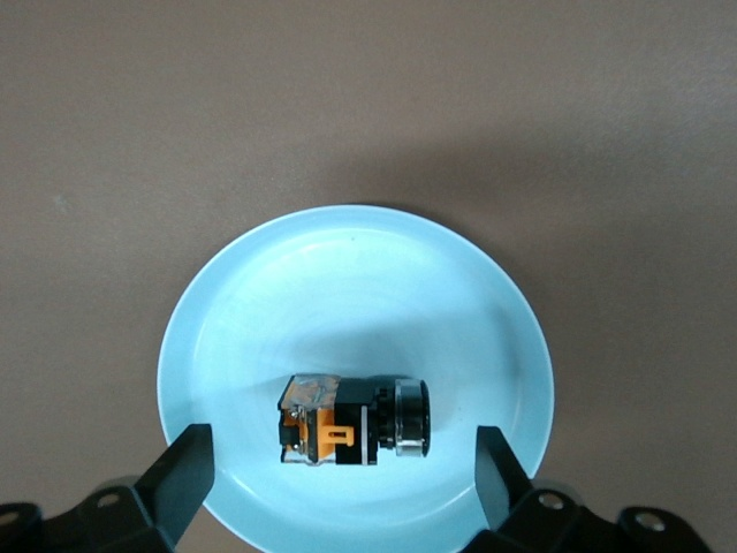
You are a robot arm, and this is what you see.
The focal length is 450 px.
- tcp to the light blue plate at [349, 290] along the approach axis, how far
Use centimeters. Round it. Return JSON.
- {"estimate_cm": 5}
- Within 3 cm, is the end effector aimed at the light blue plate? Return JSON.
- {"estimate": false}
